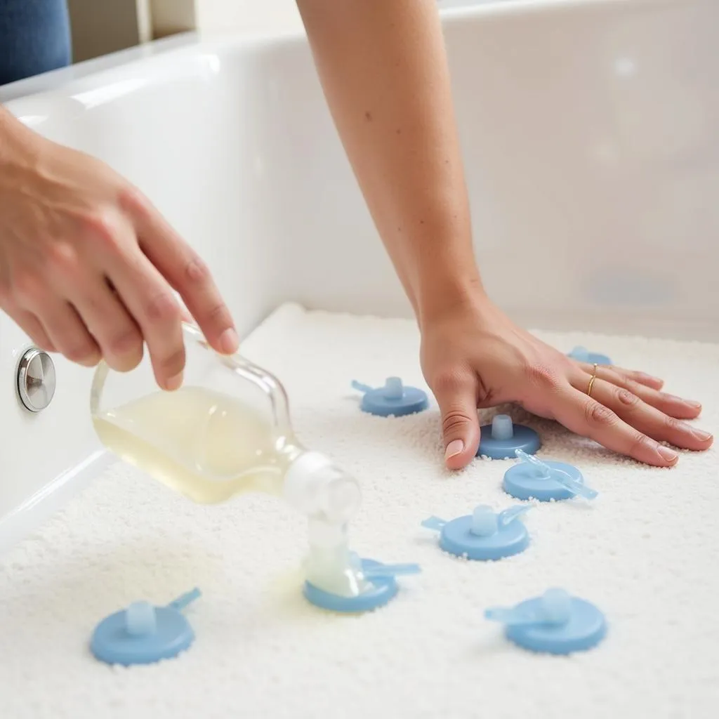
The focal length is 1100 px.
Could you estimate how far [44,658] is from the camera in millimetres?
673

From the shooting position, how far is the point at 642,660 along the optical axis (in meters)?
0.64

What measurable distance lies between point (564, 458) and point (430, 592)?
243mm

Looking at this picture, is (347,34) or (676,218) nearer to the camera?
(347,34)

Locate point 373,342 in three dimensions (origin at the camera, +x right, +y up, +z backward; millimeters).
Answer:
(16, 19, -1255)

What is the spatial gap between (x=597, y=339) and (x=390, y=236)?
12.7 inches

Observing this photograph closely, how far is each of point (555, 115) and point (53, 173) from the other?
751 millimetres

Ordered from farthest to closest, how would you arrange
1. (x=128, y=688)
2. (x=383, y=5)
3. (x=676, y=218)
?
(x=676, y=218) → (x=383, y=5) → (x=128, y=688)

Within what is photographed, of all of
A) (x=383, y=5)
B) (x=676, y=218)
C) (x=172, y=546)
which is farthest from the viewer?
(x=676, y=218)

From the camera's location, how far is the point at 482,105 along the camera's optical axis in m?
1.26

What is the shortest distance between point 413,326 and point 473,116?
0.82 ft

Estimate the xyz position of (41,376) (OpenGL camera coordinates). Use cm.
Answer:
(-26, -1, -91)

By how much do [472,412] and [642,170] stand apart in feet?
1.45

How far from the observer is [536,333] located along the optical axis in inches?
49.9

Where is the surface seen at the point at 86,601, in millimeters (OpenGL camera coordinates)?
(-182, -161, -735)

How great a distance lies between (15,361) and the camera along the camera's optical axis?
0.87 metres

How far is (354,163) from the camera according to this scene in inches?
41.4

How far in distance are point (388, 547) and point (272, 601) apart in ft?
0.35

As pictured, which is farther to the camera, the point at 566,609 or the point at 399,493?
the point at 399,493

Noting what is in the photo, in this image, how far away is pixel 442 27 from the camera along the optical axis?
1.26 m

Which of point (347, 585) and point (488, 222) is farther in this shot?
point (488, 222)

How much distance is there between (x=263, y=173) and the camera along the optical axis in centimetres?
131

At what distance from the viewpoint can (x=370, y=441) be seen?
994 mm
